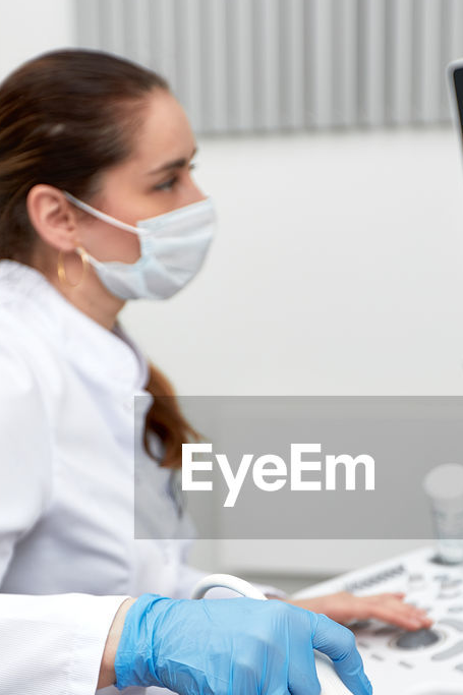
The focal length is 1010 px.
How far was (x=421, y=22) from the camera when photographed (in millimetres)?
2558

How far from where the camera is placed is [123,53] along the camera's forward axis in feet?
9.16

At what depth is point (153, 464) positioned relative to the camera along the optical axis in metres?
1.55

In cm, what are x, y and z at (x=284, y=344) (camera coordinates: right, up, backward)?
(14, 1, -273)

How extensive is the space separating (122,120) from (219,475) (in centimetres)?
164

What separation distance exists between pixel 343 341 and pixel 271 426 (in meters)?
0.30

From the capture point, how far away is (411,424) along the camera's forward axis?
2.58 meters

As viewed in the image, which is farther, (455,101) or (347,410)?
(347,410)

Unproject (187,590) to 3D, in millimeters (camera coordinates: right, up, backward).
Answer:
(-65, -358, -1463)

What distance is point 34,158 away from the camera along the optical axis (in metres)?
1.43

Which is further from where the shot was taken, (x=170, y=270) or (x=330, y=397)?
(x=330, y=397)

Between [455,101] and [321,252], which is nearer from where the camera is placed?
[455,101]

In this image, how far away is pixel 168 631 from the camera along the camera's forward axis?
34.7 inches

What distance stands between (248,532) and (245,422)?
31cm

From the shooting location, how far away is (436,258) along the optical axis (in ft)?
8.50

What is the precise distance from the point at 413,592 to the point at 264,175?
1.54 m

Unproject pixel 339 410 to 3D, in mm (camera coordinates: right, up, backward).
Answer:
(287, -168, -2679)

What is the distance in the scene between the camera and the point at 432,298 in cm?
260

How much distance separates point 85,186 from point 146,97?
15cm

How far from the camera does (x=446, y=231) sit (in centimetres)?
257

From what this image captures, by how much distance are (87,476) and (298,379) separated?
146 centimetres

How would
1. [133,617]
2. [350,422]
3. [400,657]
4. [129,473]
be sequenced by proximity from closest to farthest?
1. [133,617]
2. [400,657]
3. [129,473]
4. [350,422]

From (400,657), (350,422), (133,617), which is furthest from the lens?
(350,422)
